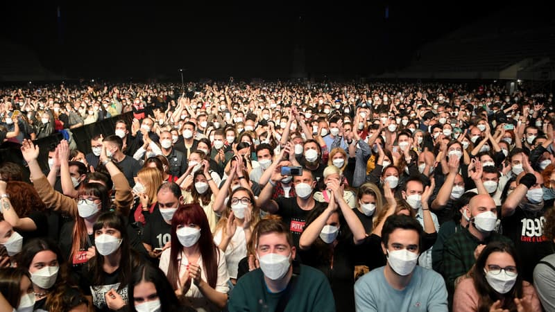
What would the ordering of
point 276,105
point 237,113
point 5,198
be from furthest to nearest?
point 276,105 → point 237,113 → point 5,198

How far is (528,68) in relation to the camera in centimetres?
3141

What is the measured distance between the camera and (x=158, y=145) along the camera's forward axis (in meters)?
8.74

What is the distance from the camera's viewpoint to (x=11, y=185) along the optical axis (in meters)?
4.64

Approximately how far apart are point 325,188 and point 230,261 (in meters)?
1.74

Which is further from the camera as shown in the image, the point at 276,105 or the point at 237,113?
the point at 276,105

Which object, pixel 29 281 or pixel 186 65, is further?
pixel 186 65

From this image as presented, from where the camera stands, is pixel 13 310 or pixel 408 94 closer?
pixel 13 310

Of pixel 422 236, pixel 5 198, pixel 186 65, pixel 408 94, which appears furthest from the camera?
pixel 186 65

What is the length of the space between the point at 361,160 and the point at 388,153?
1.70ft

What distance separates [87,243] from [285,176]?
1874 millimetres

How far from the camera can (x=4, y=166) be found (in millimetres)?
4992

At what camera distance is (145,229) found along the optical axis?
4559mm

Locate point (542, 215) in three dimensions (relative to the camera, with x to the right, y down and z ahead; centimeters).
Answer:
(262, 59, 493)

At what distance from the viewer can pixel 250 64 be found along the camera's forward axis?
2242 inches

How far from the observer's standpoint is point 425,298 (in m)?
3.04

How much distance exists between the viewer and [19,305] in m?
3.07

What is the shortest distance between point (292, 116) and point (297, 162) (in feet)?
4.38

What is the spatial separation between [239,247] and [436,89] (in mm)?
27967

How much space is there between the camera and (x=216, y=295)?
134 inches

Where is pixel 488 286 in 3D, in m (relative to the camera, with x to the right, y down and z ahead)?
(1.37, 0.85, 3.22)

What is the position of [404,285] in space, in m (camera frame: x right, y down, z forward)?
(0.80, 0.81, 3.11)

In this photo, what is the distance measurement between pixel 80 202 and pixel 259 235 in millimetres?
2011
